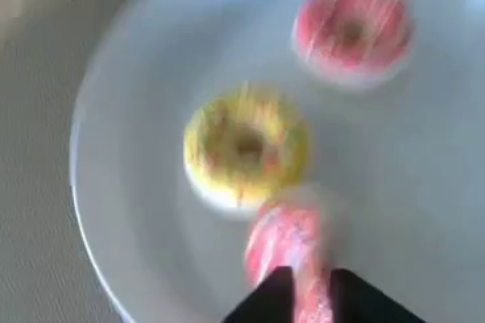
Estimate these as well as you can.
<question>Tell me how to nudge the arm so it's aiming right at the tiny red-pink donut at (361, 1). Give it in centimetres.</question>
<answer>It needs 2.2 centimeters to the right and 7.8 centimeters up.</answer>
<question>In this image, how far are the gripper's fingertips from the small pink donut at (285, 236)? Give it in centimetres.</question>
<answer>That's about 3.8 centimeters.</answer>
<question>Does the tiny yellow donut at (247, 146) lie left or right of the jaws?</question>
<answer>Confirmed: left.</answer>
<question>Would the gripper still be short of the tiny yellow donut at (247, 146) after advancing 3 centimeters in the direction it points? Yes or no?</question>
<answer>yes</answer>
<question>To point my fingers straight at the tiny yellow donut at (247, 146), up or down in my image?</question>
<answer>Direction: up.</answer>
